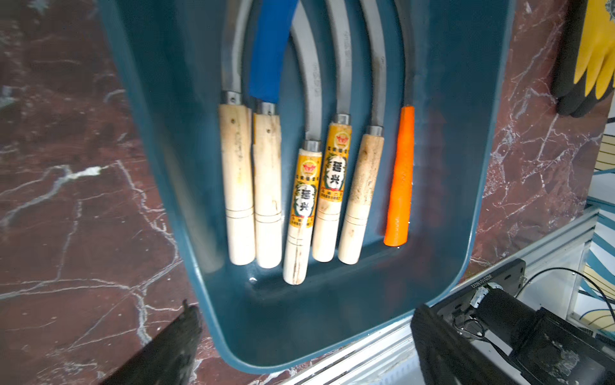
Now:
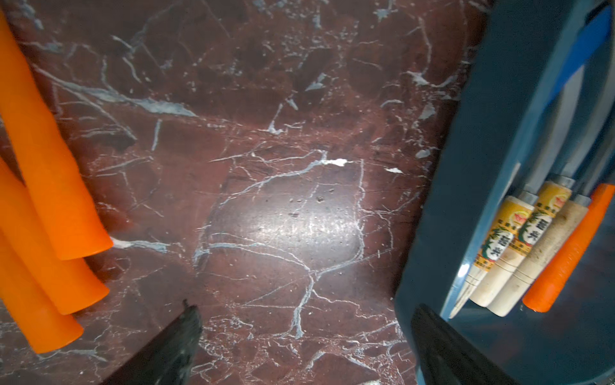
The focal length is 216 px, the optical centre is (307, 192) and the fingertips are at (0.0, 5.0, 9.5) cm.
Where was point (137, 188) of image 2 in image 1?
out of view
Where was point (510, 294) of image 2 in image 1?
[349, 240]
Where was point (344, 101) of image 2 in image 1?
[54, 108]
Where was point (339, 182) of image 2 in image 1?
[104, 191]
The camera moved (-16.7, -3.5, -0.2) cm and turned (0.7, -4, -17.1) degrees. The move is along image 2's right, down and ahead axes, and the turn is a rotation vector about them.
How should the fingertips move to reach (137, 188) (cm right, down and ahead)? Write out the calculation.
In image 1: out of view, so can't triangulate
Depth ≈ 15.9 cm
Right of the camera = (x - centre x) * depth / focal length = (137 - 307) * 15.9 / 216 = -12.5 cm
Down from the camera = (y - centre y) * depth / focal length = (188 - 192) * 15.9 / 216 = -0.3 cm
From the fingertips = (right, down, depth) - fingertips = (-12.5, -0.3, 15.9) - (0.0, 5.0, 9.5) = (-12.5, -5.3, 6.4) cm
If I closed now, would that point be between the fingertips? no
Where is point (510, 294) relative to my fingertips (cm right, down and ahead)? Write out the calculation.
In image 1: (349, 240)
Lens distortion: small
With the camera's turn undone = (349, 240) rotated by (-0.7, 4, 17.1) degrees = (348, 256)
Shift in x = 348 - 510 = -162 px
Pixels from centre = 348 - 307 = 41 px
Depth = (focal length * move right - pixels from centre * move ahead) / shift = (216 * (-16.7) - 41 * (-0.2)) / (-162) = (-3607.2 - (-8.2)) / (-162) = -3599 / (-162) = 22.2 cm
Right of the camera ≈ 21.0 cm
Down from the camera ≈ 9.8 cm
From the fingertips = (right, down, depth) - fingertips = (21.0, 9.8, 22.2) - (0.0, 5.0, 9.5) = (21.0, 4.8, 12.7) cm
If I closed now, would that point be between the fingertips? no
